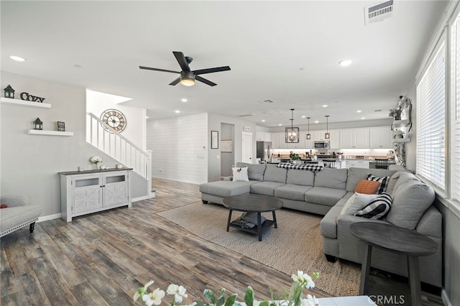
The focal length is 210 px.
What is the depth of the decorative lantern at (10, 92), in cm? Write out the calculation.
Edge pixels: (9, 84), (9, 98)
Real span ≈ 23.2 cm
Apparent span = 98 − 84 = 14 px
Distance = focal length × real span ÷ apparent span = 210 × 23.2 ÷ 14 = 348.0 cm
